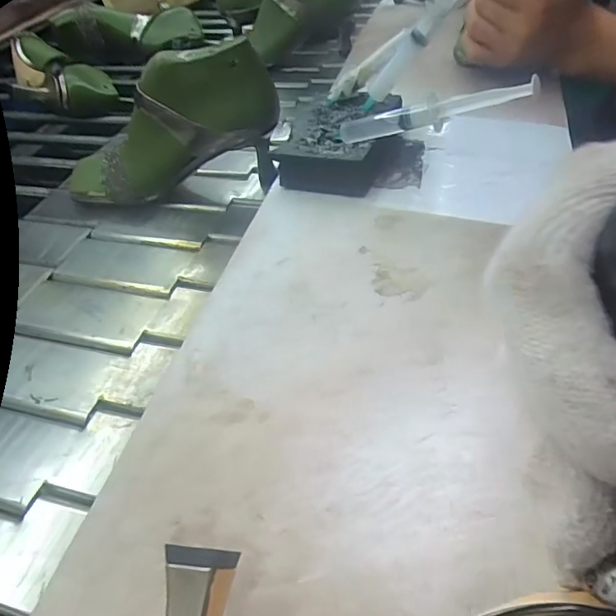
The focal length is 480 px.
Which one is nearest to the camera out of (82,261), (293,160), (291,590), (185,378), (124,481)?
(291,590)

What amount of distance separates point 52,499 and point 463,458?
0.801 ft

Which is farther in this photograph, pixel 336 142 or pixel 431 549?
pixel 336 142

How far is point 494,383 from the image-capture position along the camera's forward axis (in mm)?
259

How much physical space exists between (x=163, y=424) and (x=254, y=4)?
81.2cm

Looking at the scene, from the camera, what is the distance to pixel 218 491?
0.769ft

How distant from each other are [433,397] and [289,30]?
71.0 centimetres

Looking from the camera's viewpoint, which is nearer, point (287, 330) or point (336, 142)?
point (287, 330)

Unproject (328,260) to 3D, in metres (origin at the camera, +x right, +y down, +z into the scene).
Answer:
(0.015, -0.034, 0.347)

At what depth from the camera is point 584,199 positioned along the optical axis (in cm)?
12.8

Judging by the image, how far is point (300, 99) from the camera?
27.38 inches

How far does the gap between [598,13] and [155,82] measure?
0.430 meters

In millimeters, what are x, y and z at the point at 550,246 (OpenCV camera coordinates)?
(60, -15, 120)

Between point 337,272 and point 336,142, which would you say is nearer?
point 337,272

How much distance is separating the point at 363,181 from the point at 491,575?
0.287 metres

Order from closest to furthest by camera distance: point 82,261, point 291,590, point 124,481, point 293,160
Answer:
point 291,590 < point 124,481 < point 293,160 < point 82,261

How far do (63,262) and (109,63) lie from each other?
55.8cm

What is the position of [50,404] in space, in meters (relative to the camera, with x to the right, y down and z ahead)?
(-0.184, 0.069, 0.348)

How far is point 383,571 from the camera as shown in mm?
207

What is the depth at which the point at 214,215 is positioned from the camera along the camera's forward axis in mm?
513

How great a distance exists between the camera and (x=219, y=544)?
215 millimetres

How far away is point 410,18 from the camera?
772 millimetres

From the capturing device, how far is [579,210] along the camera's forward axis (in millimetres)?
126
